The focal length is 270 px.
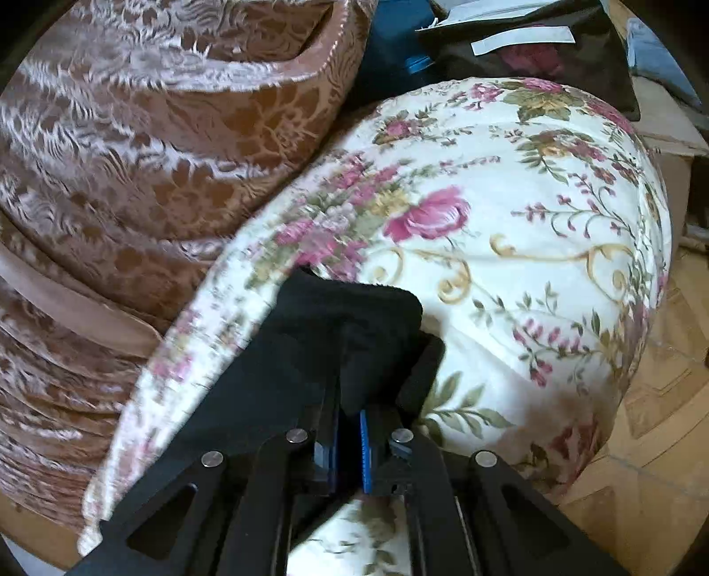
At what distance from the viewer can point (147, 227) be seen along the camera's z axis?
45.0cm

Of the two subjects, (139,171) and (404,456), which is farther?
(139,171)

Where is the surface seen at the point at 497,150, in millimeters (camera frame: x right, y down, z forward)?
(125, -133, 177)

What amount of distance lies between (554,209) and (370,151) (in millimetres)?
293

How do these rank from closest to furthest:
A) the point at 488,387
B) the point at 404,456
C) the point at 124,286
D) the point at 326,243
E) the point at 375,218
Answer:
the point at 404,456 < the point at 488,387 < the point at 375,218 < the point at 326,243 < the point at 124,286

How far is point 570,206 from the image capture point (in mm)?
116

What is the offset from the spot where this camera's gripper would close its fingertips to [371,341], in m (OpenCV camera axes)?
(0.010, -0.020, 0.006)

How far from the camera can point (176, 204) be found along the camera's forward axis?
0.431 m

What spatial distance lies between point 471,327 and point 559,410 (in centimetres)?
5.7

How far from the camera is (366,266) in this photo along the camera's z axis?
0.652 ft

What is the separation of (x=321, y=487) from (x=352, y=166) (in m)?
0.383

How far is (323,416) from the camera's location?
0.092 meters

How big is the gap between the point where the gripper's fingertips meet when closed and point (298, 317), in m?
0.077

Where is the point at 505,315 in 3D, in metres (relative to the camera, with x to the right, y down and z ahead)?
(0.073, 0.003, 0.113)

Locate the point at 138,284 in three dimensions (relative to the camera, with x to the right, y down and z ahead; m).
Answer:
(-0.444, -0.052, 0.448)

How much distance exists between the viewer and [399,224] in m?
0.206

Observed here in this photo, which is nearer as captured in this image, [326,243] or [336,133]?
[326,243]

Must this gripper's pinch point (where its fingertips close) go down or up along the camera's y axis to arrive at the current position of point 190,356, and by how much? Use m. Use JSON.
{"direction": "down", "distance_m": 0.033}

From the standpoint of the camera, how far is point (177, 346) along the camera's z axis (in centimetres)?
40.8

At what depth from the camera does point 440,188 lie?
198 mm

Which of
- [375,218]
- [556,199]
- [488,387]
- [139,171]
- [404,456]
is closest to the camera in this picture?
[404,456]

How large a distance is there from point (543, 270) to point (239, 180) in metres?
0.500

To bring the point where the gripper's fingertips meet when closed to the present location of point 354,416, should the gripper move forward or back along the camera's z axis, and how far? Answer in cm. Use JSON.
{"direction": "back", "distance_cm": 2.0}

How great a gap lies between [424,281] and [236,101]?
39.0cm

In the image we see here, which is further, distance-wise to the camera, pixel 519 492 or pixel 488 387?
pixel 488 387

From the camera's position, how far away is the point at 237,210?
509mm

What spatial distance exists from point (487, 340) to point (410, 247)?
89mm
